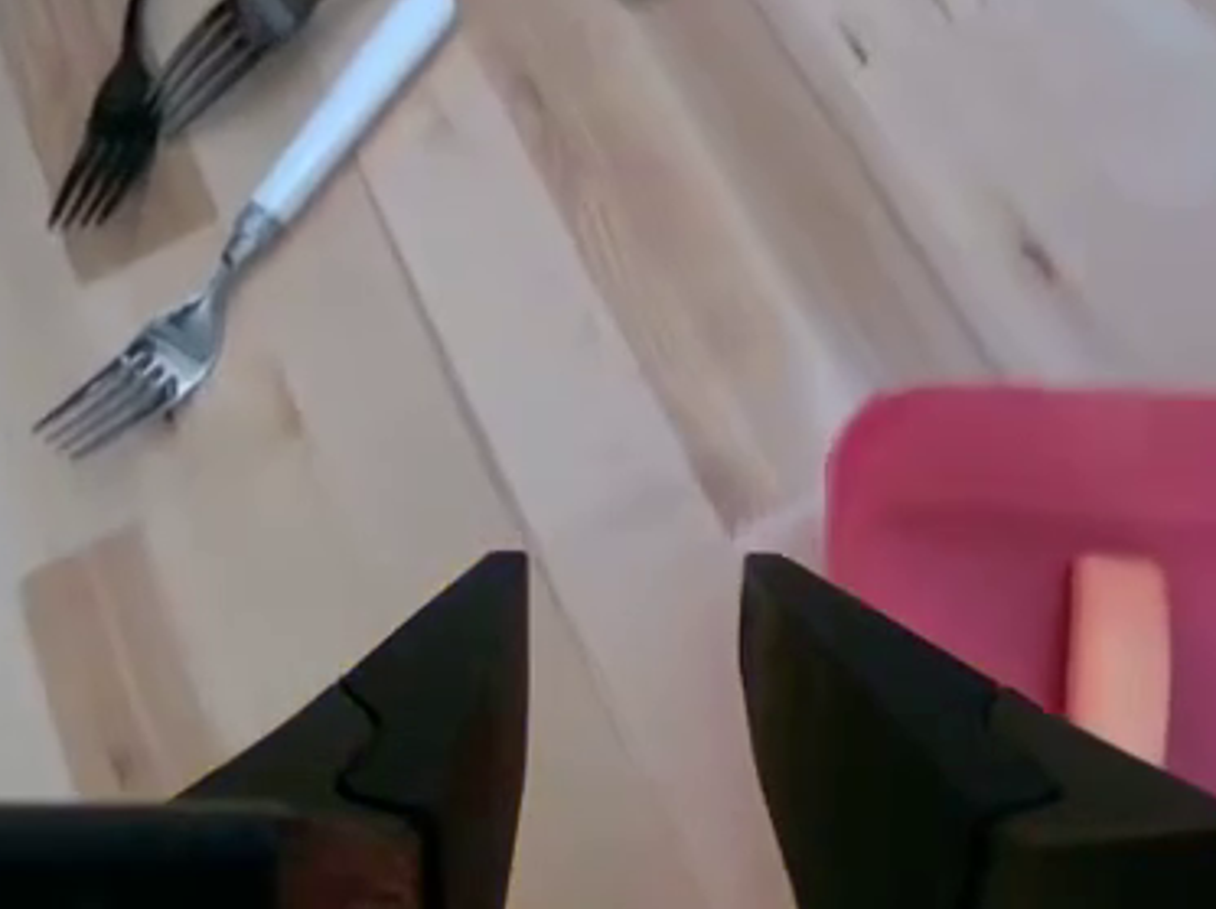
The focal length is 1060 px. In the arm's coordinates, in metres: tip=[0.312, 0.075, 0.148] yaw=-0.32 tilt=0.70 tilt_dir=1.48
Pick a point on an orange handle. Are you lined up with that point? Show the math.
Orange handle: pixel (1123, 653)
Spot straight below the gripper: (706, 696)
Gap right in the image ≈ 0.089 m
Gap up in the image ≈ 0.006 m
Image right, in the arm's axes = (cos(yaw), sin(yaw)) = (cos(-0.32), sin(-0.32)) = (0.949, -0.315)
Image up, in the arm's axes = (-sin(yaw), cos(yaw)) = (0.315, 0.949)
Move = gap right * image right + gap up * image up = 0.089 * (0.949, -0.315) + 0.006 * (0.315, 0.949) = (0.086, -0.022) m
New position = tip + move = (0.312, 0.075) + (0.086, -0.022) = (0.398, 0.053) m
Distance to move = sqrt(0.086^2 + (-0.022)^2) = 0.089 m
Lined up (within 0.02 m)? 0.089 >= 0.02, so no
